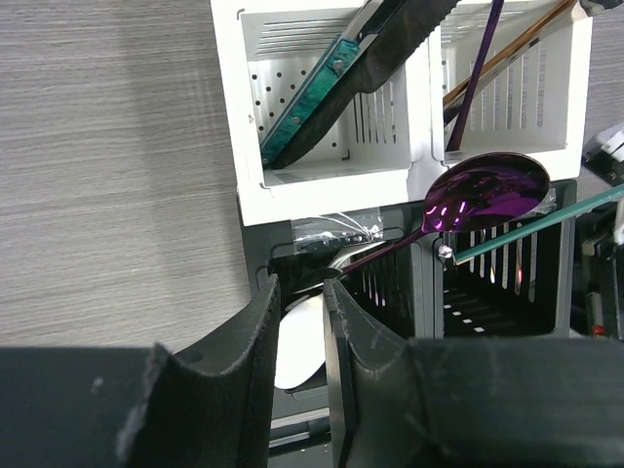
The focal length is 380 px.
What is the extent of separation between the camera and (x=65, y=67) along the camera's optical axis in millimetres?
259

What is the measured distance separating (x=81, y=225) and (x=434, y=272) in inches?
9.90

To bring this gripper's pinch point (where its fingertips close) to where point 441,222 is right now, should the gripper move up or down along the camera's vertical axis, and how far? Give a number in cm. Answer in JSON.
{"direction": "up", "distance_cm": 2.4}

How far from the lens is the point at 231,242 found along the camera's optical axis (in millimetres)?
309

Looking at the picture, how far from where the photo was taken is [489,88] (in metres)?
0.250

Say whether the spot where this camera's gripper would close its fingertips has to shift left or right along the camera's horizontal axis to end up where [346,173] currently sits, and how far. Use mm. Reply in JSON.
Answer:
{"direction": "right", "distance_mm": 21}

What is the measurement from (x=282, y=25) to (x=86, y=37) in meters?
0.162

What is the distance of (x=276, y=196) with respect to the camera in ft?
0.591

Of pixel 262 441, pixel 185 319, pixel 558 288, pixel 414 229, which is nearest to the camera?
pixel 262 441

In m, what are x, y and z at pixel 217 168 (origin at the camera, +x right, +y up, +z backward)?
(-0.073, 0.052, -0.294)

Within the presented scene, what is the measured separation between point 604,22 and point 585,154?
0.559ft

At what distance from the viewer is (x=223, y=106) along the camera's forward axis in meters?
0.286

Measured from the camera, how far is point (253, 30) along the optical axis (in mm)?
185

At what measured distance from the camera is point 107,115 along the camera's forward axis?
10.66 inches

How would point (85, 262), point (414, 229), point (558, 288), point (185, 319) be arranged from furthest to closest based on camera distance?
point (185, 319) → point (85, 262) → point (558, 288) → point (414, 229)

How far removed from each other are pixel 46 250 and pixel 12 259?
0.079 ft

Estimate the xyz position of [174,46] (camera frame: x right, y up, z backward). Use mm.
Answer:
(-99, 135, -270)

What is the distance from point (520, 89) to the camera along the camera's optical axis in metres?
0.227

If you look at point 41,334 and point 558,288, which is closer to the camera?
point 558,288

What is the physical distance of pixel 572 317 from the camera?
31.7 centimetres

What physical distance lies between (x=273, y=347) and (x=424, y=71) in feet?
0.483

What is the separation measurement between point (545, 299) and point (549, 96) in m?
0.121

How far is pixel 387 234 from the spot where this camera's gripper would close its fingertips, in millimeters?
64

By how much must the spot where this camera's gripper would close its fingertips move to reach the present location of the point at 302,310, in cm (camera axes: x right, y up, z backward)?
(-0.2, -2.1, -5.4)

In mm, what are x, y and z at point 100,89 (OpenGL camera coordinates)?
(-149, 103, -266)

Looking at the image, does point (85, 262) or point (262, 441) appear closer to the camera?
point (262, 441)
